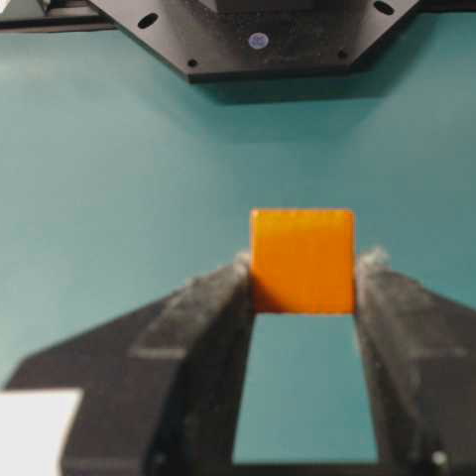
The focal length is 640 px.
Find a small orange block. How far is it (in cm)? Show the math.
Pixel: (302, 248)
Edge pixels: (302, 209), (302, 312)
Size in pixels = 312 - 209 = 103 px
Actual size ≈ 2.3 cm
Depth = focal length · actual size / size in pixels = 640 · 2.3 / 103 = 14.3 cm
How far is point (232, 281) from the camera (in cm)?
12.8
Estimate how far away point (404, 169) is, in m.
0.310
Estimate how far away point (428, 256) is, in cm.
29.2
